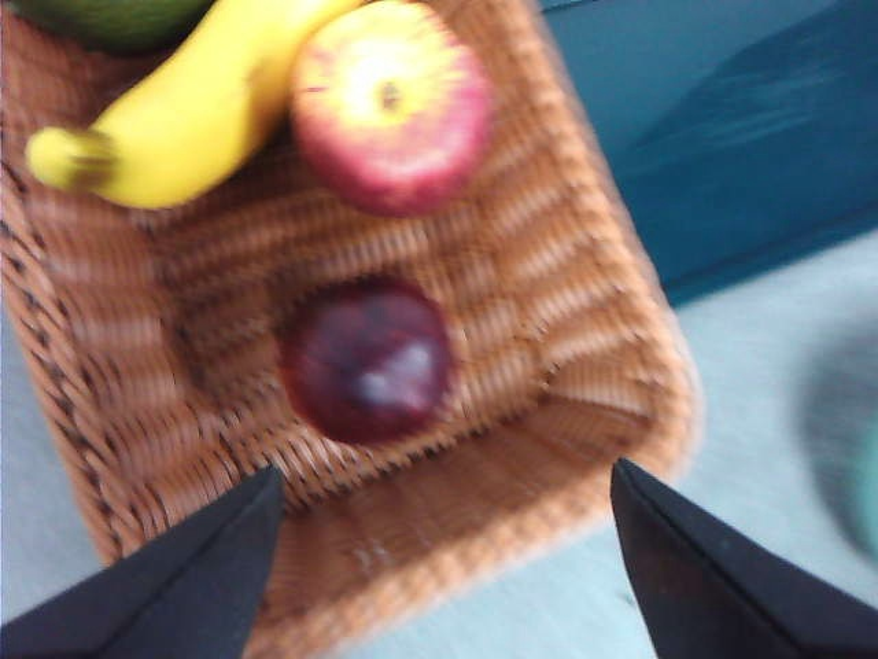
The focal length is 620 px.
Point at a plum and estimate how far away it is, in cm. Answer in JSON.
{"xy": [368, 360], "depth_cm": 19.1}
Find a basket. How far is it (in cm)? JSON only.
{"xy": [576, 357], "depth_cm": 24.9}
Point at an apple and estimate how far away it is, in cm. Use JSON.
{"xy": [390, 103], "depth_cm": 20.4}
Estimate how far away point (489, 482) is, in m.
0.23
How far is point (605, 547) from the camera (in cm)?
26.9
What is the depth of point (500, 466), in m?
0.23
